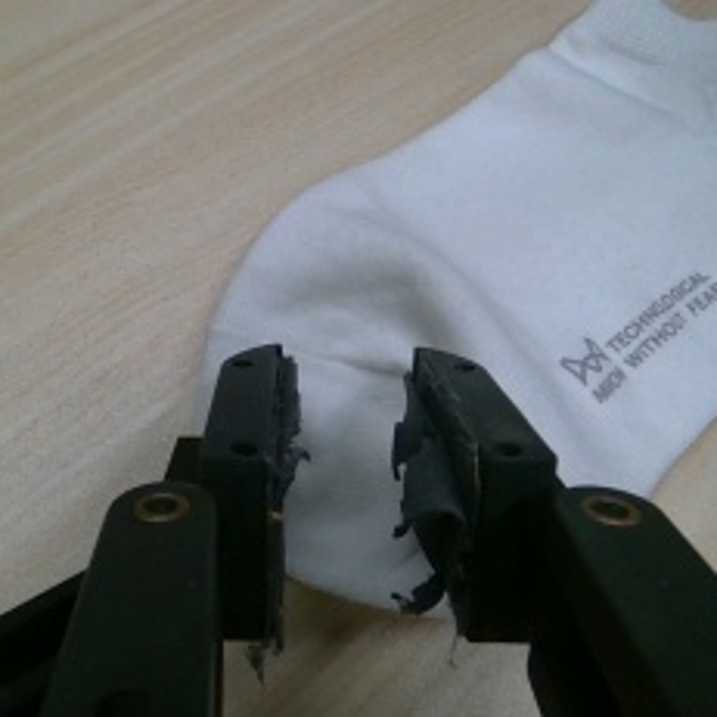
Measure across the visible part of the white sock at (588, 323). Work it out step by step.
Physical size ≈ 8.4 cm
Edges: (454, 118), (675, 456)
Size in pixels = √((675 − 454)² + (456 − 118)²) = 404 px
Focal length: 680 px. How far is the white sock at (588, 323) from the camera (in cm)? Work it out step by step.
Distance from the camera = focal length × physical size / size in pixels = 680 × 8.4 / 404 = 14.1 cm
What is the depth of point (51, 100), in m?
0.146
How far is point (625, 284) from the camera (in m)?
0.139
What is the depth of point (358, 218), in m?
0.126
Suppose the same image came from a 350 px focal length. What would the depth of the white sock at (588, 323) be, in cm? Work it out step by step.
Distance from the camera = focal length × physical size / size in pixels = 350 × 8.4 / 404 = 7.3 cm
